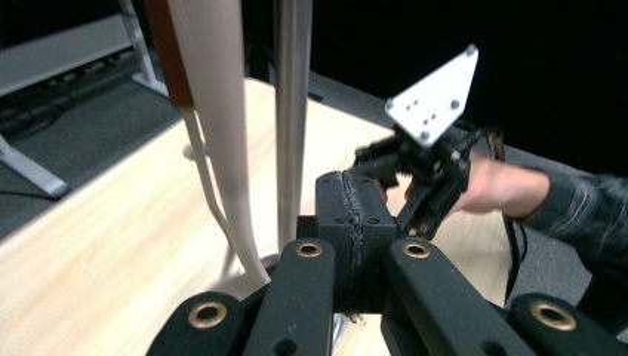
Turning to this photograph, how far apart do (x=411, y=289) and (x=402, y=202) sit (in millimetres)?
472

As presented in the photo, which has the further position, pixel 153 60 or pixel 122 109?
pixel 153 60

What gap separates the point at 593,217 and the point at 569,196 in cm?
3.9

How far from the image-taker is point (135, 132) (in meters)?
1.575

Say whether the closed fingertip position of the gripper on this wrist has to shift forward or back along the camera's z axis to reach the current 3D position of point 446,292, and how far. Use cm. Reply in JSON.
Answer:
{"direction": "back", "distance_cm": 5.5}

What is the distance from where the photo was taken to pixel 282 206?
25.0 centimetres

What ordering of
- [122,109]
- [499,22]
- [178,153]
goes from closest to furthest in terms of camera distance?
[178,153]
[499,22]
[122,109]

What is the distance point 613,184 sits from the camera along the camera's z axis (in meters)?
0.354

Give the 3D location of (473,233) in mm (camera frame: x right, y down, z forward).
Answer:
(240, 84, 484)

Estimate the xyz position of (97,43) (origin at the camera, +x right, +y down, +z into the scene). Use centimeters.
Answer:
(-105.9, -65.5, 155.4)

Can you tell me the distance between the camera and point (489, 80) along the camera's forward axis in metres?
1.320

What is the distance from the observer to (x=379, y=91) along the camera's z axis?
5.506 feet

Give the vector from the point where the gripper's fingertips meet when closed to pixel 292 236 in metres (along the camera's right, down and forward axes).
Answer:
(-0.028, 0.043, 0.164)

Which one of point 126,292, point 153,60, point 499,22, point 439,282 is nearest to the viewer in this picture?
point 439,282

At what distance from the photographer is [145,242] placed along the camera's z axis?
433 mm

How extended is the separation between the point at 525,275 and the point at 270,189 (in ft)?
3.812

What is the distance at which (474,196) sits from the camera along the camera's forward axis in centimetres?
31.4

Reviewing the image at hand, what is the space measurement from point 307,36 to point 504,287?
0.429m

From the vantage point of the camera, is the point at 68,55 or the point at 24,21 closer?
the point at 24,21

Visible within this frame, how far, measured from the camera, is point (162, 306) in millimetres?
377

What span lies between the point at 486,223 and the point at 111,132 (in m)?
1.673

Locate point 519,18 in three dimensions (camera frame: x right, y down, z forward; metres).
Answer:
(0.723, -0.563, 1.124)

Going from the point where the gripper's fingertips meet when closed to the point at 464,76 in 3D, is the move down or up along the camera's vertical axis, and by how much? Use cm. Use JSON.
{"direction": "up", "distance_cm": 8.6}

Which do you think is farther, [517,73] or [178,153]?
[517,73]

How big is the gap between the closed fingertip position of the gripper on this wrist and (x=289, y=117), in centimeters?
9.0

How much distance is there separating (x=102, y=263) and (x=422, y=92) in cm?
42.7

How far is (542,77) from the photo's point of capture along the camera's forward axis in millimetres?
1209
